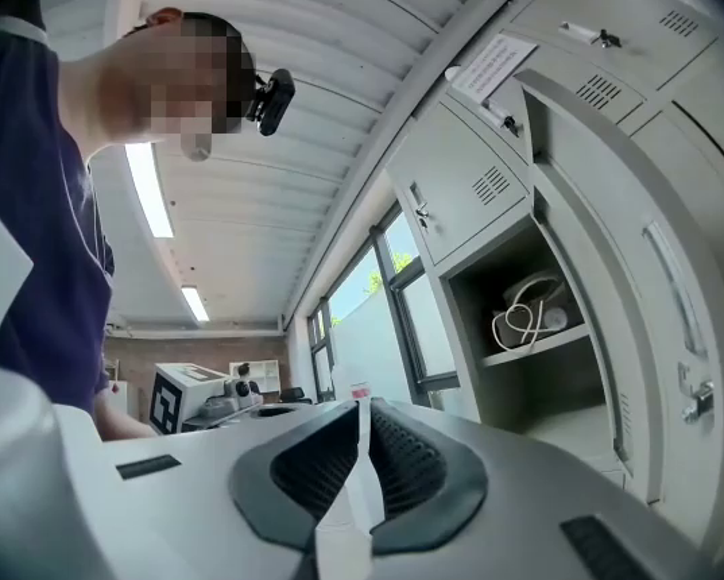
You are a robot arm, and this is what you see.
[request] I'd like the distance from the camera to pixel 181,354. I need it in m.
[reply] 3.314 meters or so.
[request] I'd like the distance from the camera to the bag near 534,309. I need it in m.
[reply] 0.361 meters or so.
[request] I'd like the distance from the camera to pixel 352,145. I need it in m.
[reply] 1.514 meters or so.
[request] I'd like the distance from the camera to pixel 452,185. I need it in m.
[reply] 0.433 meters or so.
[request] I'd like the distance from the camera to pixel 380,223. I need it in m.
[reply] 2.012 meters or so.
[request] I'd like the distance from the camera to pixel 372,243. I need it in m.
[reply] 2.032 meters or so.
